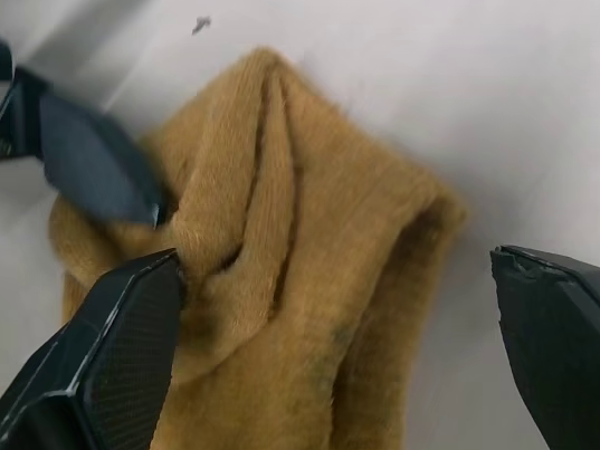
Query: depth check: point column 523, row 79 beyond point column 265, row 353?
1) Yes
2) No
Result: 1)
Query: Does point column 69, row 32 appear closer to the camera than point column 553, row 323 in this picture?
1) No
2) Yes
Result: 1)
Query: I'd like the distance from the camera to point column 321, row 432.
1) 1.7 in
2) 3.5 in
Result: 2)
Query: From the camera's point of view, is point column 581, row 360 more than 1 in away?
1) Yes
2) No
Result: 1)
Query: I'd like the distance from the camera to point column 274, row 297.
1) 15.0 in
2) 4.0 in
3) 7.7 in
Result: 2)
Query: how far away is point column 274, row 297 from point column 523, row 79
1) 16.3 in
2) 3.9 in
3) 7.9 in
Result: 2)
